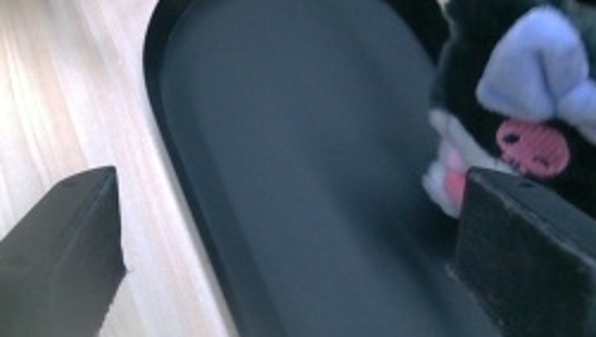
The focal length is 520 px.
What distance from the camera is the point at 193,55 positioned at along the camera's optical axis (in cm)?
28.9

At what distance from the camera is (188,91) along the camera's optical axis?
0.282m

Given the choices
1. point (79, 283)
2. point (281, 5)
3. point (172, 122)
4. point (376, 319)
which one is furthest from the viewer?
point (281, 5)

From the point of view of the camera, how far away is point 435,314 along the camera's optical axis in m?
0.247

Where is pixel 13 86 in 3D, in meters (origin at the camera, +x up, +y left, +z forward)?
(0.048, 0.165, 0.283)

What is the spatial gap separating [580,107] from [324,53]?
15.7 centimetres

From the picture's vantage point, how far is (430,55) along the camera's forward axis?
28.7 cm

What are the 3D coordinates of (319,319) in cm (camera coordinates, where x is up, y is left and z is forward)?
(-7.1, -0.9, 24.7)

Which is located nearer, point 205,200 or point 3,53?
point 205,200

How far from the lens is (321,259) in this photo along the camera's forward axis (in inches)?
10.04

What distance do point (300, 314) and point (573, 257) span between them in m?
0.186

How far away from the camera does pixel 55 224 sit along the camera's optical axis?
76 mm

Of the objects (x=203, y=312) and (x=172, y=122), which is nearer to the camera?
(x=203, y=312)

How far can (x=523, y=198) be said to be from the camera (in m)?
0.089

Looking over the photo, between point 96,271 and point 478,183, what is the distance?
0.068 m

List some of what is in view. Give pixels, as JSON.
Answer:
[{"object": "toy", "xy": [573, 107]}]

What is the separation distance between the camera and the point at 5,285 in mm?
63

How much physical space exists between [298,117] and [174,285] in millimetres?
108
